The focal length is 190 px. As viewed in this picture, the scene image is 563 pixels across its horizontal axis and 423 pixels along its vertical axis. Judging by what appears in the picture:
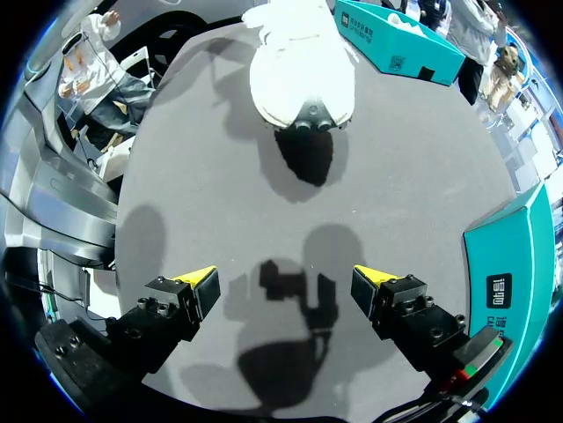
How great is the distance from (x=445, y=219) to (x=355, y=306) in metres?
0.20

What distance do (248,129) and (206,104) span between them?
0.14 m

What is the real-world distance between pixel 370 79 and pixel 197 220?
17.61 inches

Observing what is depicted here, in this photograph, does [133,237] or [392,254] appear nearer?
[392,254]

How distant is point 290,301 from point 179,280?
15.6cm

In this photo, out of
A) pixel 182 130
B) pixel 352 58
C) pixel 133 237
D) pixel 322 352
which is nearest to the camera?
pixel 322 352

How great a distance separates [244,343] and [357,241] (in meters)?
0.19

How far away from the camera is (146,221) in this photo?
247 millimetres

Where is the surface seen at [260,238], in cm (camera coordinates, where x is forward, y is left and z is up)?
(22.9, 3.1, -4.4)

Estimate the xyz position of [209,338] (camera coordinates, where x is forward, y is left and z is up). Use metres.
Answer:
(0.185, 0.101, -0.182)

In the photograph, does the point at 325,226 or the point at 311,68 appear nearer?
the point at 311,68

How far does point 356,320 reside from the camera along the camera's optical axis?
18.4cm

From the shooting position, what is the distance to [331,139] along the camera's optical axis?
271mm

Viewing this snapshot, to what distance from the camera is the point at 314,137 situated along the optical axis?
10.78 inches

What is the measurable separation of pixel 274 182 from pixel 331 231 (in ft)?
0.33

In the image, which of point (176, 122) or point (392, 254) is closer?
point (392, 254)

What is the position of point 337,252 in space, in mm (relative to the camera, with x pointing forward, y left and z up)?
(216, -63, -61)

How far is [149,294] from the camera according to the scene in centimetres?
6.1

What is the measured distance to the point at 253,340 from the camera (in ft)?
0.60

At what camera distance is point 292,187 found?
0.815 feet

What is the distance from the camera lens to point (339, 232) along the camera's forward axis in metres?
0.22

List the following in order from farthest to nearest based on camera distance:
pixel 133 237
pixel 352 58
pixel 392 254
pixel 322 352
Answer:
pixel 352 58 → pixel 133 237 → pixel 392 254 → pixel 322 352

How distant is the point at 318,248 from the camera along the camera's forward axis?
0.22m
